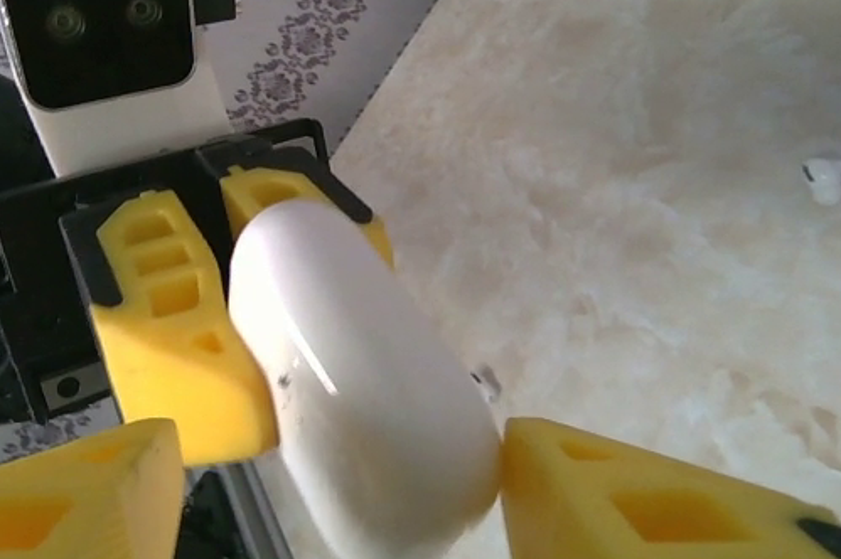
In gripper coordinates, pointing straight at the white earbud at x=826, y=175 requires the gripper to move down.
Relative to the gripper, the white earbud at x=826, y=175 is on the right.
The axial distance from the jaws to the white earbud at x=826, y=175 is 21.3cm.
